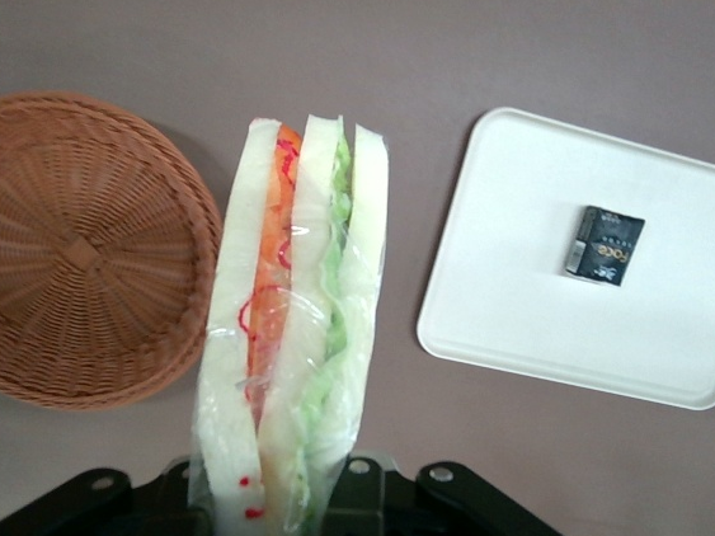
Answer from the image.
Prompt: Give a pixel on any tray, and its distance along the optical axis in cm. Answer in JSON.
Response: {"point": [512, 299], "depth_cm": 53}

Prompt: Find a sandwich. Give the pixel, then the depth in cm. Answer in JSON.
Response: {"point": [299, 324], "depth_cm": 12}

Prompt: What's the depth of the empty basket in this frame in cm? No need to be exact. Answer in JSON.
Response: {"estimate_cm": 47}

